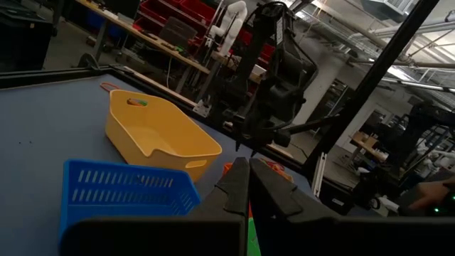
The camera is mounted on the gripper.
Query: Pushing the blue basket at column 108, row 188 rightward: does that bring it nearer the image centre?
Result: yes
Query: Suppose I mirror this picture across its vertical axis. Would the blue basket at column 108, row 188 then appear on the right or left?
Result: right
